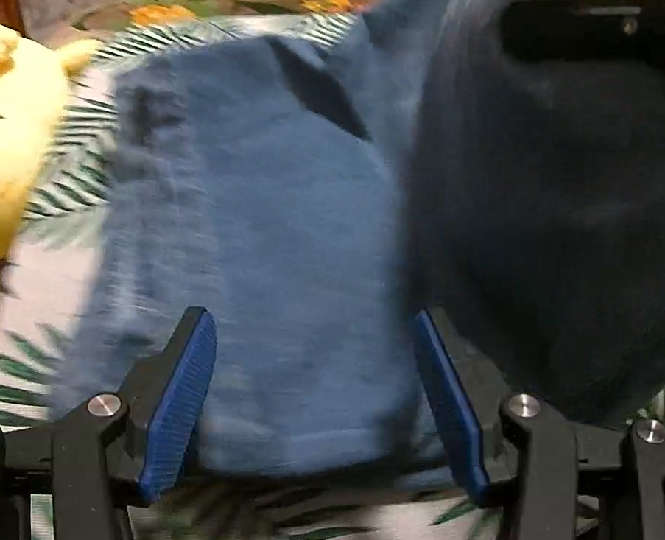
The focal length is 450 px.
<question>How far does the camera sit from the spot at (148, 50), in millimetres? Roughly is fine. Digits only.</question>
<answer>331</answer>
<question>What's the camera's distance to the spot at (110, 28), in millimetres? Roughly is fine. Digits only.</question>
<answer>919</answer>
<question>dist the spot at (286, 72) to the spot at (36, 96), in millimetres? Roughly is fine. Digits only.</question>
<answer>424</answer>
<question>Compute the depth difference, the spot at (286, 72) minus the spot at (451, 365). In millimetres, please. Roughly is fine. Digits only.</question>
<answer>125</answer>
